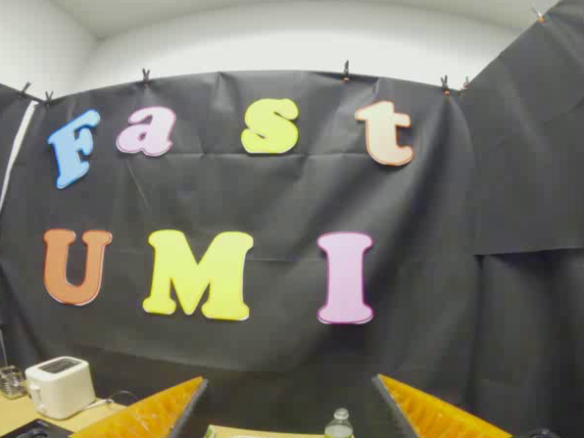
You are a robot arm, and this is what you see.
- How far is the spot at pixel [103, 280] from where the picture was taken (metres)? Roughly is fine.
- 0.92 metres.
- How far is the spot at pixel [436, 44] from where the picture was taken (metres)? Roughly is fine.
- 1.22 metres.
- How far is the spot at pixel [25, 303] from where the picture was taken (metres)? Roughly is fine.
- 0.87 metres.
